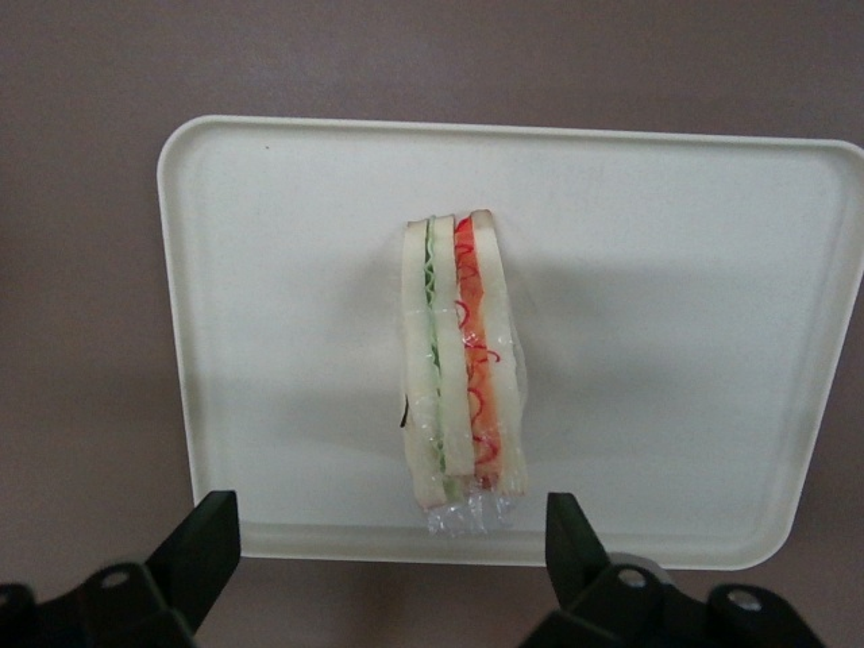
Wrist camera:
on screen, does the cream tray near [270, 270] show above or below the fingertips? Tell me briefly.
The cream tray near [270, 270] appears above the fingertips in the picture.
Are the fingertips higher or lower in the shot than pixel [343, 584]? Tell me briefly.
In the shot, the fingertips appear higher than pixel [343, 584].
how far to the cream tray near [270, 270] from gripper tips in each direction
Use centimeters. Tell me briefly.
Move 7.9 centimeters left, 6.4 centimeters up and 14.1 centimeters forward.
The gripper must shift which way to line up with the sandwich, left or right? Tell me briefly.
Right, no doubt.
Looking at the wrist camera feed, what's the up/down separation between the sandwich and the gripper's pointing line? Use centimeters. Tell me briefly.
I'd say 2.4 centimeters up.
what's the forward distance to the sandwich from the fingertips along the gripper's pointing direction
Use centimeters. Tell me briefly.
7.5 centimeters in the pointing direction.
